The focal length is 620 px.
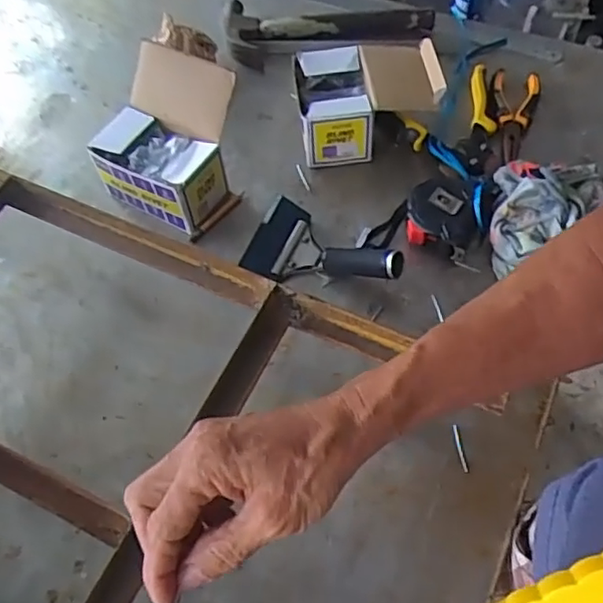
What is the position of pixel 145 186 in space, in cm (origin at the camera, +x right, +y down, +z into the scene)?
(-16.9, -12.4, 67.0)

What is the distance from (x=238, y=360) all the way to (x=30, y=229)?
1.107ft

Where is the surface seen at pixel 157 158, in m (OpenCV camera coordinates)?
(-0.153, -0.152, 0.661)

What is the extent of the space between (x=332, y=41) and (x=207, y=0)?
0.228 metres

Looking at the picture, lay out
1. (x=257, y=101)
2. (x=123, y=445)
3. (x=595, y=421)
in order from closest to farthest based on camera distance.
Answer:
(x=123, y=445) < (x=595, y=421) < (x=257, y=101)

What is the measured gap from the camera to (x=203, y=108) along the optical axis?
0.667m

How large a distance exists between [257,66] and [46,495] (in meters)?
0.607

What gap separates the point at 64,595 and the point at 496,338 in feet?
1.406

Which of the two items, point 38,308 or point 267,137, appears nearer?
point 38,308

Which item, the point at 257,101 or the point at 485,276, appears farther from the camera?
the point at 257,101

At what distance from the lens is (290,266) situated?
67.9cm

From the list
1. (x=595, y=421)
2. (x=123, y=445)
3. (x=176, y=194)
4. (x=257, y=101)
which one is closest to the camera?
(x=123, y=445)

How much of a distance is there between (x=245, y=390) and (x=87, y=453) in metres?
0.176

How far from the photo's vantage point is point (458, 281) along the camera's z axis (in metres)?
0.665

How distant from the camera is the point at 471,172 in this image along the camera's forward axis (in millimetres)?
713

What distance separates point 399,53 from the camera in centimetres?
74.4

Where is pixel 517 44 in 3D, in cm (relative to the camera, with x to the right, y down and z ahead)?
(29.5, -35.0, 84.7)

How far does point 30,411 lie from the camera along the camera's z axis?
0.620m

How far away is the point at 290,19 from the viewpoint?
2.807ft

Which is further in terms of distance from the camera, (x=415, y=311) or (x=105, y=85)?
(x=105, y=85)

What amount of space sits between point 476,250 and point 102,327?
0.417 meters

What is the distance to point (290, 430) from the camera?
1.062 feet

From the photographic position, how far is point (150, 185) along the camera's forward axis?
66.6 cm
